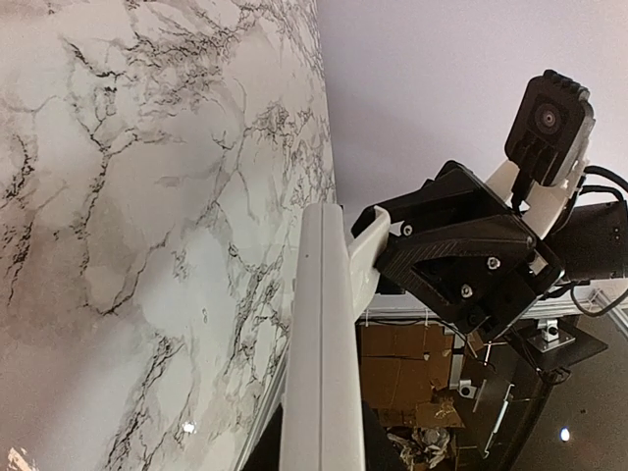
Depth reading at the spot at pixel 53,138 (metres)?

0.080

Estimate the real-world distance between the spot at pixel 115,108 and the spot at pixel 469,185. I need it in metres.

0.173

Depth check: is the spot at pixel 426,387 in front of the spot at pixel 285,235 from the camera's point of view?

nope

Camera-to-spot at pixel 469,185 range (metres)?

0.165

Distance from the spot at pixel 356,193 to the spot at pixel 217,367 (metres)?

0.584

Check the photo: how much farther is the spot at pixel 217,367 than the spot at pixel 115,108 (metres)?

0.076

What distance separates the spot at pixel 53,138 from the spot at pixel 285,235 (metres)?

0.259

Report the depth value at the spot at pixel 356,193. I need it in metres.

0.720

